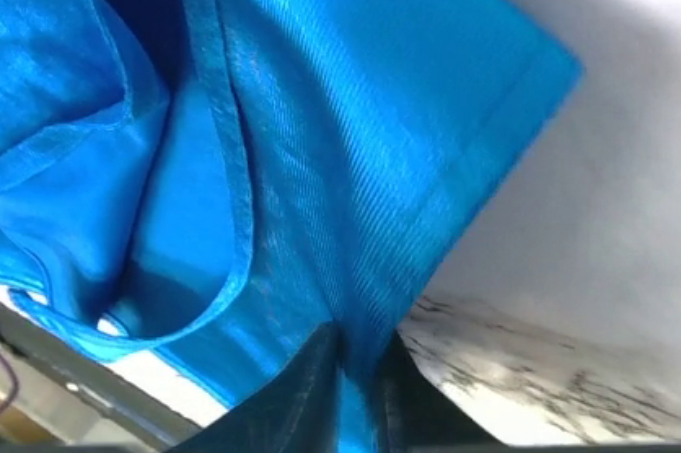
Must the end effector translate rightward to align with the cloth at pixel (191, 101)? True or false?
False.

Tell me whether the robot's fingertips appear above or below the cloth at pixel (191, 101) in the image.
Below.

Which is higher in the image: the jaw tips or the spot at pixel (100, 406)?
The jaw tips.

